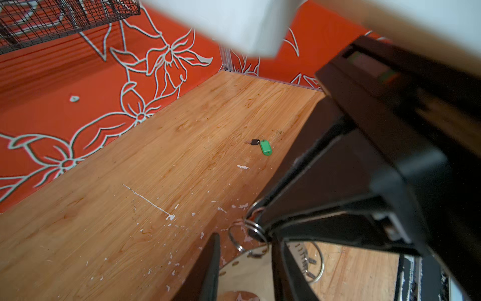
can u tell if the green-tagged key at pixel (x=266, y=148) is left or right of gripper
right
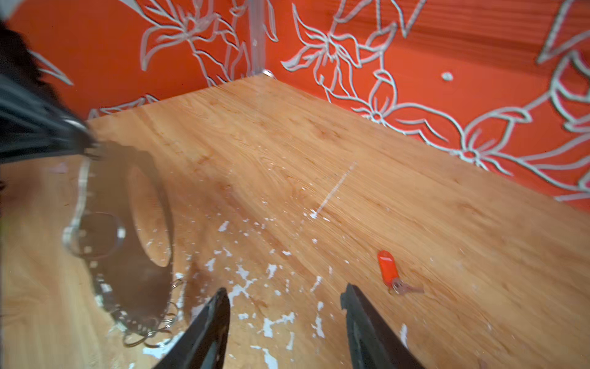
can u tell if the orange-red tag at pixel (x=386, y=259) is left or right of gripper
right
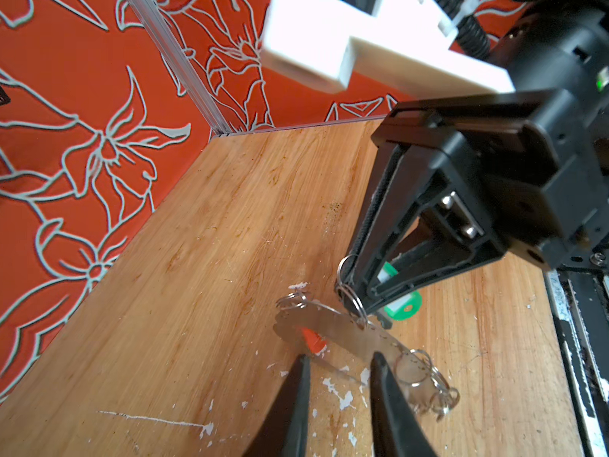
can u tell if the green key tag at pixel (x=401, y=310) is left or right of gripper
right
